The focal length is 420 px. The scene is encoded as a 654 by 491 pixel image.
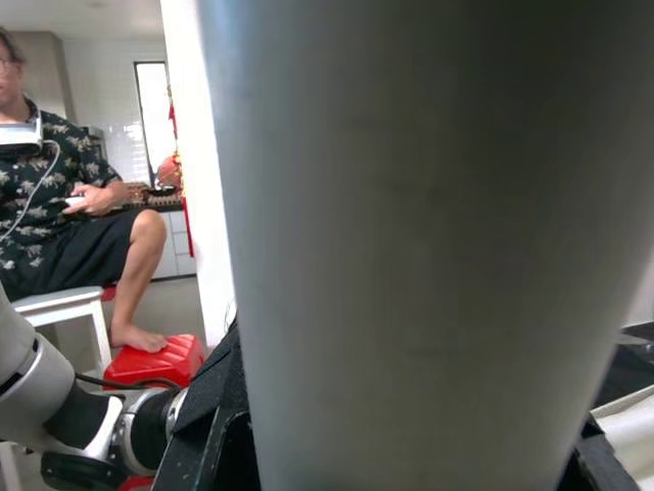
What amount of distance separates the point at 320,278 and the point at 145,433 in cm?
32.2

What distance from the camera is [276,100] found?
0.138 ft

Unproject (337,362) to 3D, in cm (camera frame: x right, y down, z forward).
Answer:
(0.1, 1.5, 5.1)

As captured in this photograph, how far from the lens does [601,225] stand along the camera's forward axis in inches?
1.70

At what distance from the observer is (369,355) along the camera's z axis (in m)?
0.050

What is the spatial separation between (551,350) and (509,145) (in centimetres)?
2.7

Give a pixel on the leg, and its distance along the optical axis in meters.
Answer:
(429, 224), 0.042 meters

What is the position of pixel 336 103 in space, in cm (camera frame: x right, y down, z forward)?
(0.1, -1.3, 4.0)

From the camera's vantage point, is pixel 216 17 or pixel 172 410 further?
pixel 172 410

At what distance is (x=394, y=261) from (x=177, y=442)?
0.046 metres

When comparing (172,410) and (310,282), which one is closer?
(310,282)

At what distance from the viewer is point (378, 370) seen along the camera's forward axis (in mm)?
50

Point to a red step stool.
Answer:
[153, 361]

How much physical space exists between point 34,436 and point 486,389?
35.5cm

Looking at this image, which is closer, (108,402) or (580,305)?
(580,305)

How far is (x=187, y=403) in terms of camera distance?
2.69 inches

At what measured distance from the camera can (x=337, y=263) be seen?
46 millimetres

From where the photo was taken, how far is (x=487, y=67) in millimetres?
37

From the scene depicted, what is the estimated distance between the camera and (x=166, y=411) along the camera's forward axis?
1.025 feet

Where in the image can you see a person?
[60, 204]
